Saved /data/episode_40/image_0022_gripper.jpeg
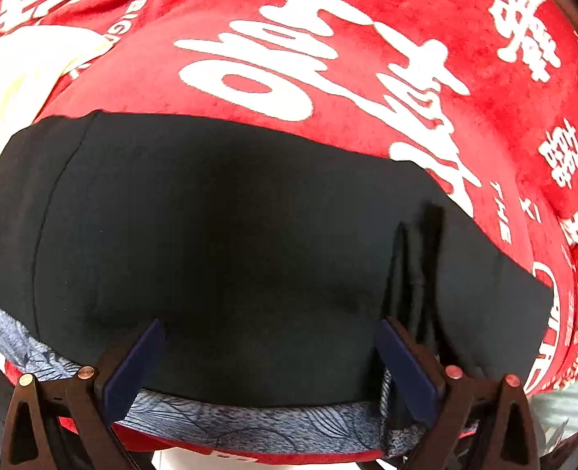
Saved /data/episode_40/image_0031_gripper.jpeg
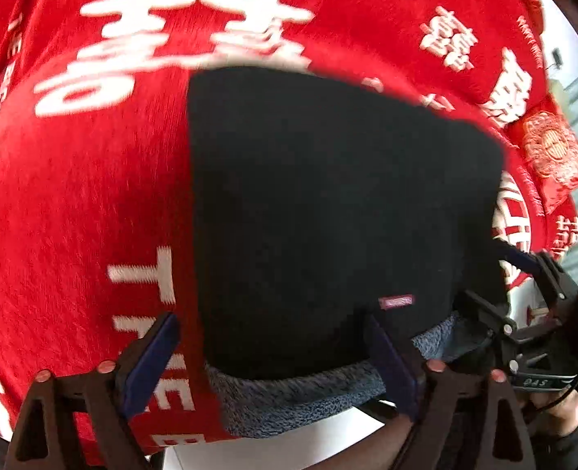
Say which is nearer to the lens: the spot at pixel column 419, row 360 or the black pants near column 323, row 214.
spot at pixel column 419, row 360

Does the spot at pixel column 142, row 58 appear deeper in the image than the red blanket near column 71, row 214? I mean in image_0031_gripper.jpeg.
yes

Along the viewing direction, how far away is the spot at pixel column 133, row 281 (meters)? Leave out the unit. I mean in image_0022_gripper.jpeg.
0.109

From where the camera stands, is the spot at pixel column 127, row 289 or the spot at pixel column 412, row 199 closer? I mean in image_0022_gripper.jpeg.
spot at pixel column 127, row 289

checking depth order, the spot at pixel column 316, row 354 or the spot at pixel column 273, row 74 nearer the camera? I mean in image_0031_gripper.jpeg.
spot at pixel column 316, row 354

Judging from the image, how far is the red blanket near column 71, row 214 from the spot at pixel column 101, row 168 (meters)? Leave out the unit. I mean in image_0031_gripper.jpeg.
0.039

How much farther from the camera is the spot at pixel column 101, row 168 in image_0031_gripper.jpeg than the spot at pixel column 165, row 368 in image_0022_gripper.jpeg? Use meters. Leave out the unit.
0.030

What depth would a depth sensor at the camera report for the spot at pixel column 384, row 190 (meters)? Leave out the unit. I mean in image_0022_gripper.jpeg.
0.154

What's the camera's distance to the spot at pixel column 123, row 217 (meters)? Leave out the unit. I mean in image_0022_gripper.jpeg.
0.114

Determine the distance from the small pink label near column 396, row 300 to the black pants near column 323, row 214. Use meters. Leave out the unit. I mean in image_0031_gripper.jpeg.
0.060

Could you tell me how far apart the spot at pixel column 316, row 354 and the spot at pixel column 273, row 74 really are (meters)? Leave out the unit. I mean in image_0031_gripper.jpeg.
0.158

